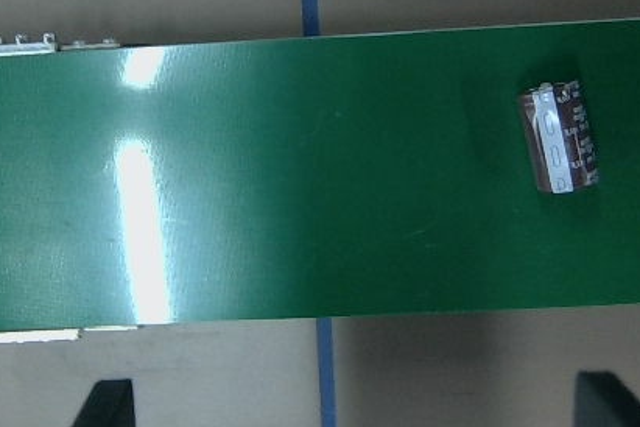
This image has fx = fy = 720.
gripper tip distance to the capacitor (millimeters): 241
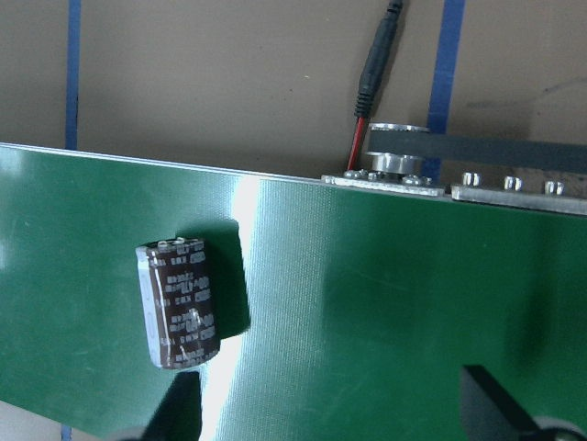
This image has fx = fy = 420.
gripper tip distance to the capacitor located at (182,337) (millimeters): 68
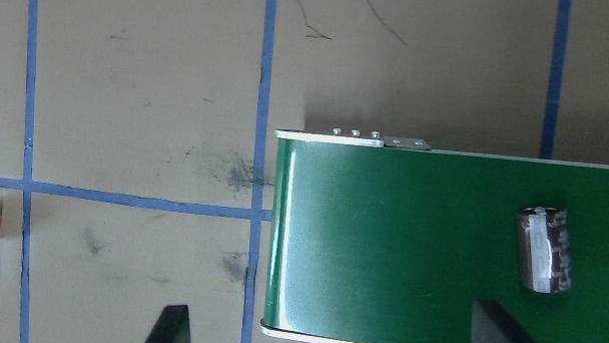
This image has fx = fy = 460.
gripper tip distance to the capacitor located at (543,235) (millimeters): 222
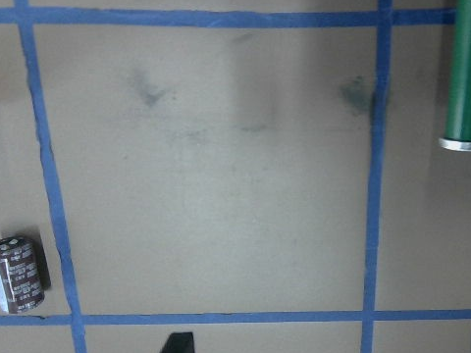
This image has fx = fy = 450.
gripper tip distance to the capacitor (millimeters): 271
